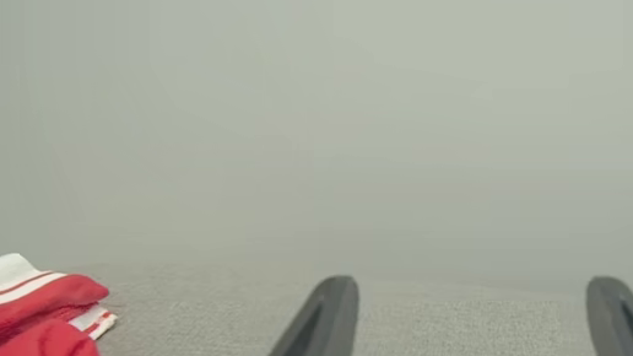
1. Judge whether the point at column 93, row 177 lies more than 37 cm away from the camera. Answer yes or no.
yes
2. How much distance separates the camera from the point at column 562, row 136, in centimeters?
approximately 61.9 cm
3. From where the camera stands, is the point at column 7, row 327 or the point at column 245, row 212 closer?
the point at column 7, row 327
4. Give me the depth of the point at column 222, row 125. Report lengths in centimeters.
approximately 74.6 cm
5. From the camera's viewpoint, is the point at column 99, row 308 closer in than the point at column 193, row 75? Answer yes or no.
yes
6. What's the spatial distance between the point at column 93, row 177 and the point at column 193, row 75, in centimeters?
approximately 19.4 cm
